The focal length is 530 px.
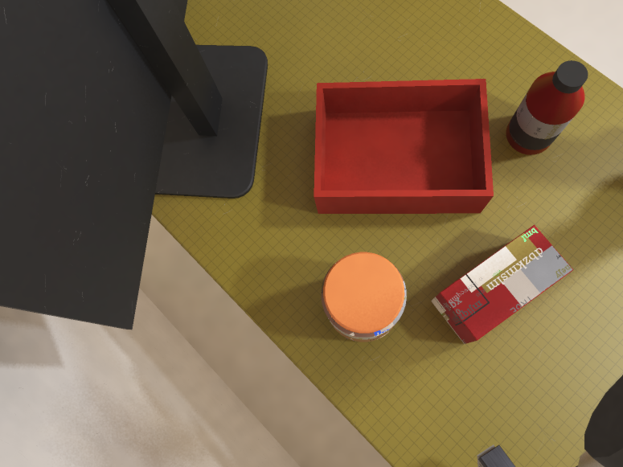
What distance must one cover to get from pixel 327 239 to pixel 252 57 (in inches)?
10.81

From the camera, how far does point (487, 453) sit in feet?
1.454

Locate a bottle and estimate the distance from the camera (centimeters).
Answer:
[547, 108], 56.2 centimeters

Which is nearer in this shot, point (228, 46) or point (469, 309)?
point (469, 309)

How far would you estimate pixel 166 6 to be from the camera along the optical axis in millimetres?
504

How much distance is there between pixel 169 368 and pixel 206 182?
0.444 m

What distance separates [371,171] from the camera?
66.8 centimetres

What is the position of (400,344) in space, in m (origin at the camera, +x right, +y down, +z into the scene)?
(0.104, 0.130, 0.614)

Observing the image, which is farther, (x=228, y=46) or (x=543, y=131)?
(x=228, y=46)

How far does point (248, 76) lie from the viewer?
27.98 inches

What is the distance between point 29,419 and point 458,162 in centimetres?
54.4

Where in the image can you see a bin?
[403, 147]

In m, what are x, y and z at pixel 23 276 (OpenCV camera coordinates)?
(-0.196, 0.029, 0.358)

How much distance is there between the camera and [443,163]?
0.662m

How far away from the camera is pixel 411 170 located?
0.664 meters

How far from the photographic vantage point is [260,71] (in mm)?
711

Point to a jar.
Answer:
(363,296)

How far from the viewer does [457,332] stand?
0.598 metres

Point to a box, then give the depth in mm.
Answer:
(501, 285), 552 mm

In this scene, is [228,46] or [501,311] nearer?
[501,311]

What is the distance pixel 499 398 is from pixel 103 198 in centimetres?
46.7
